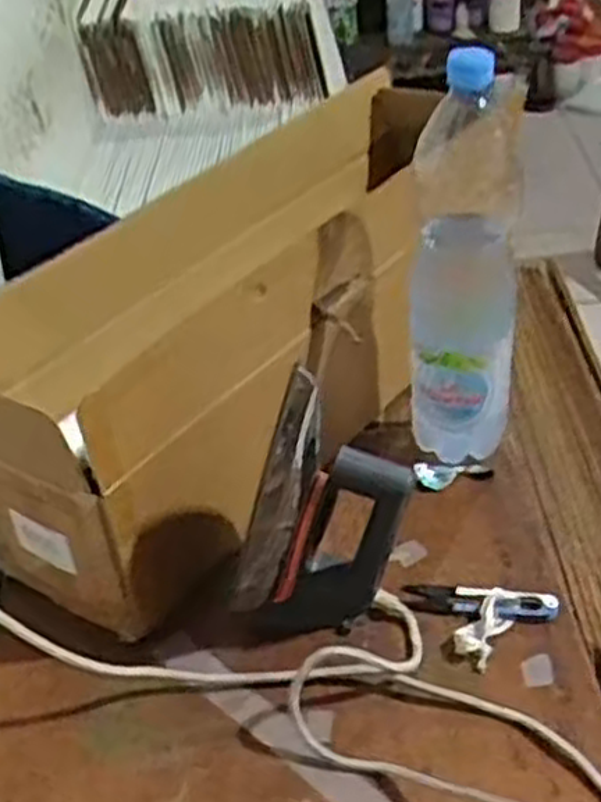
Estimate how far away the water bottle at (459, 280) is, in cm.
80.9
